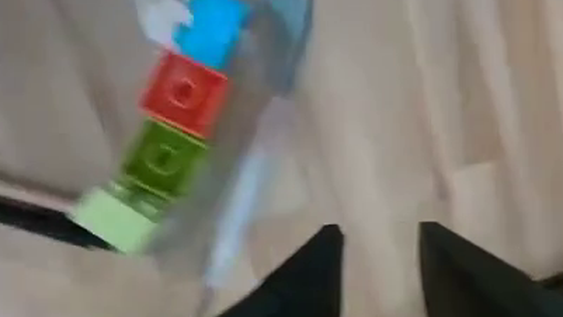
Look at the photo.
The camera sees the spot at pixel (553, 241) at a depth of 27.9 centimeters.
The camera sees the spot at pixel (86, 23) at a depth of 23.6 centimeters.
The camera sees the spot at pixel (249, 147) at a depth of 25.3 centimeters.
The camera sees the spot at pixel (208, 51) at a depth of 21.0 centimeters.
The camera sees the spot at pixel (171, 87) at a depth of 21.6 centimeters.
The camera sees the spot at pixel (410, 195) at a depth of 26.4 centimeters.
